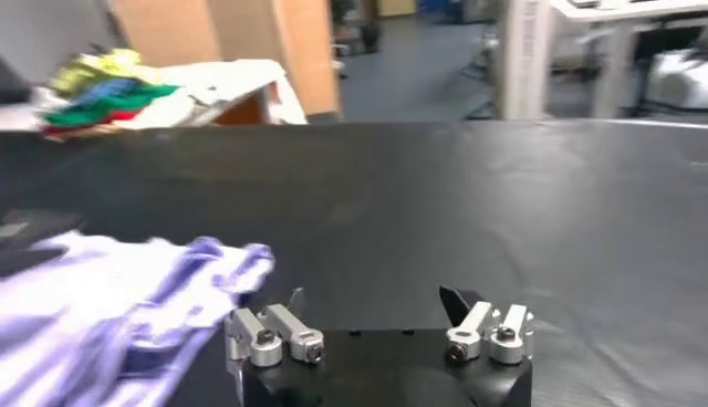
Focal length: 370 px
Question: How much more depth does pixel [324, 37] have than pixel [180, 244]? Tell me briefly.
Answer: By about 205.2 centimeters.

Question: Estimate the distance from the camera to pixel [600, 274]. Tell me briefly.
Answer: It's 28.1 centimeters away.

Question: How much distance separates the camera from pixel [43, 91]? Tell me briefly.
Answer: 116.9 centimeters.

Question: Camera-to-pixel [299, 127] range? Tell me briefly.
Answer: That's 63.1 centimeters.

Question: I'm trying to figure out if pixel [586, 82] or pixel [396, 362] is closer to the camera. Which? Tell me briefly.
Answer: Pixel [396, 362] is nearer.

